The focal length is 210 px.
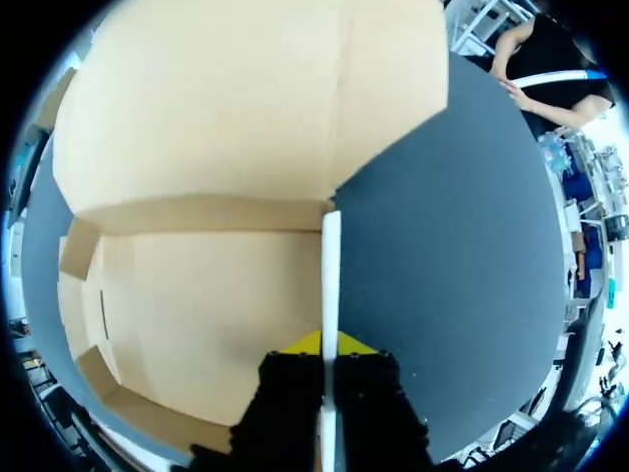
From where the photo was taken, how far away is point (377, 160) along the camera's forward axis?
0.479ft

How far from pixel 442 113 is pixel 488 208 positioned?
11.5cm

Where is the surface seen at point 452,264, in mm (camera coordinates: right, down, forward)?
(106, 20, 136)

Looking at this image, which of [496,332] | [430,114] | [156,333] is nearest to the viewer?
[156,333]

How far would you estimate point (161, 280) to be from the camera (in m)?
0.108

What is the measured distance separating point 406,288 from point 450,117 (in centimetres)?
19.9

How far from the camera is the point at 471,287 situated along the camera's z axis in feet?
0.439

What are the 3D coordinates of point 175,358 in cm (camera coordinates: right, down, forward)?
(-9.8, 8.0, 10.2)

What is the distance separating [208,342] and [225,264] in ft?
0.168

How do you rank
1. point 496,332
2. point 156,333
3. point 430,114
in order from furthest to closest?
point 430,114 → point 496,332 → point 156,333

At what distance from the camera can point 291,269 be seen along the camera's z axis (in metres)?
0.110

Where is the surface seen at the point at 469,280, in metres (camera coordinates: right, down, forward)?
(0.127, 0.034, 0.135)

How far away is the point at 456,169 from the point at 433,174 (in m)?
0.034

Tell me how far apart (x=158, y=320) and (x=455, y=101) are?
14.74 inches

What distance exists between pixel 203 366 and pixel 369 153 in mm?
190

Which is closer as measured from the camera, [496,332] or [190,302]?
[190,302]

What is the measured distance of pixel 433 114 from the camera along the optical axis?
16.8 centimetres

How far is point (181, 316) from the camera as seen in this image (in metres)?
0.106

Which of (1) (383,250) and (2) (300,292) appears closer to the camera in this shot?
(2) (300,292)

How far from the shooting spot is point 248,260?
110 millimetres

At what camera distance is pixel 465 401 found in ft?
0.366

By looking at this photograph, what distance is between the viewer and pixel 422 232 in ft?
0.453
